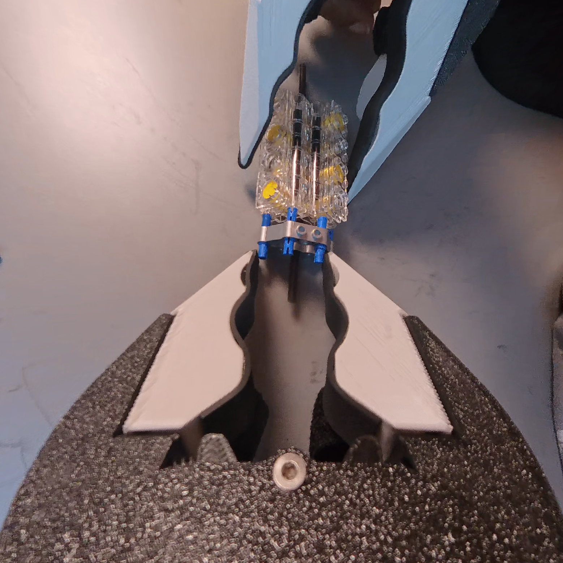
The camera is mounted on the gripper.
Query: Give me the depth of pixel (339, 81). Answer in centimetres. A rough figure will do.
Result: about 20 centimeters
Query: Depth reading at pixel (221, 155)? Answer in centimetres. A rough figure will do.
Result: about 17 centimeters
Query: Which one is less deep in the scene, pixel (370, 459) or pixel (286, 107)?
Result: pixel (370, 459)
